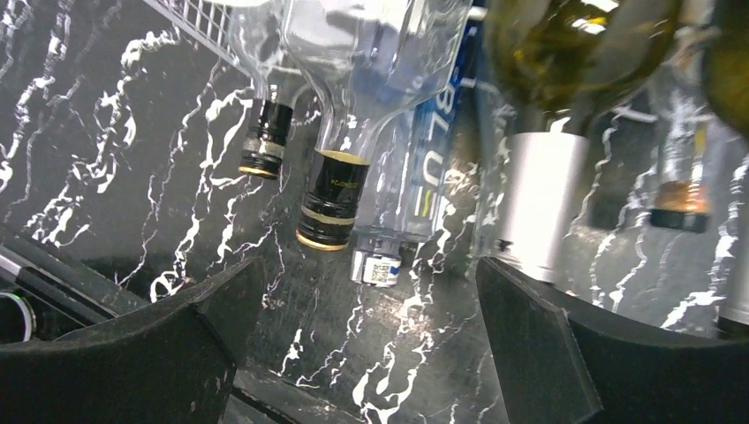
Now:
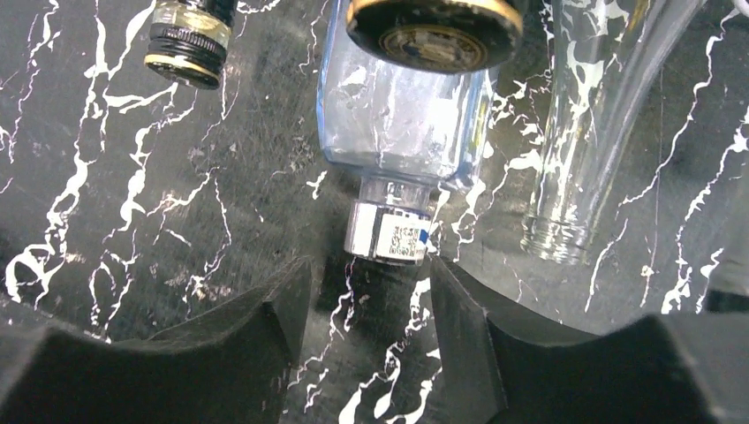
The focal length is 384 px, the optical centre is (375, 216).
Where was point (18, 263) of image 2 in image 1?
[157, 283]
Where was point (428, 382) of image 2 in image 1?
[414, 370]
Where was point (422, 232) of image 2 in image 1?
[392, 268]
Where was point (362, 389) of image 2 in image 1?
[368, 373]
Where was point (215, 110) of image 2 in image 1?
[276, 186]
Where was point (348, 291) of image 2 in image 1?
[359, 304]
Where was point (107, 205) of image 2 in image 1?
[209, 246]
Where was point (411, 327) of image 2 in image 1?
[401, 331]
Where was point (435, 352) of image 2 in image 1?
[418, 349]
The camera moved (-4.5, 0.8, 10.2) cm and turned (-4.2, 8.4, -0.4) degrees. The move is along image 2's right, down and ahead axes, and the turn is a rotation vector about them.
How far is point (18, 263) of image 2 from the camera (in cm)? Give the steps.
In image 1: (157, 283)
Lens distortion: small
With the camera's turn undone = (157, 283) rotated by (4.2, -8.4, 0.4) degrees = (78, 258)
Shift in x = 78 - 18 = 60 px
Pixels from centre = 78 - 375 = -297 px
Depth = (focal length * move right - pixels from centre * move ahead) / shift = (384 * (-4.5) - (-297) * 10.2) / 60 = (-1728 - (-3029.4)) / 60 = 1301.4 / 60 = 21.7 cm
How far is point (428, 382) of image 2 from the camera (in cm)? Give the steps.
In image 1: (414, 370)
Lens distortion: small
With the camera's turn undone = (414, 370) rotated by (4.2, -8.4, 0.4) degrees = (356, 338)
Shift in x = 356 - 428 = -72 px
Pixels from centre = 356 - 375 = -19 px
Depth = (focal length * move right - pixels from centre * move ahead) / shift = (384 * (-4.5) - (-19) * 10.2) / (-72) = (-1728 - (-193.8)) / (-72) = -1534.2 / (-72) = 21.3 cm
